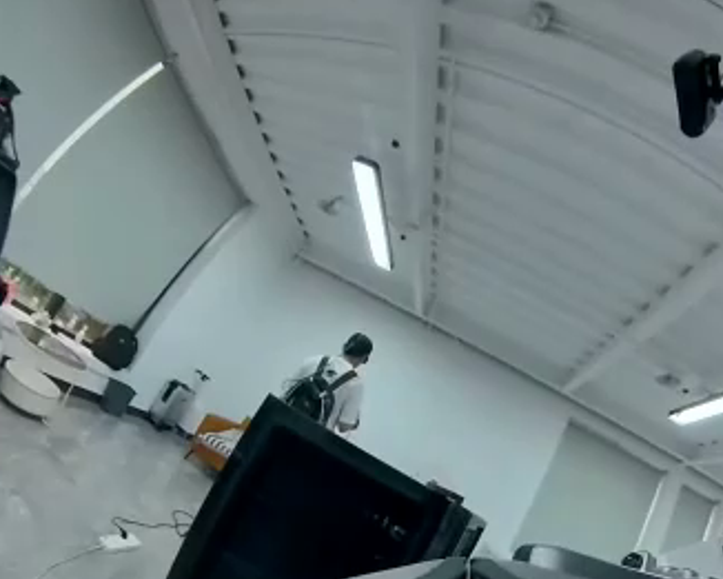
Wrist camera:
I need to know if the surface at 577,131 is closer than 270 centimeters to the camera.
Yes.
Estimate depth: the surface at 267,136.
339 centimeters.
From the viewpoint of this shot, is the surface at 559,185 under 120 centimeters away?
No.
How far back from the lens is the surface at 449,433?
313 centimeters.
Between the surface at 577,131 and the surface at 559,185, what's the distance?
36 centimeters.
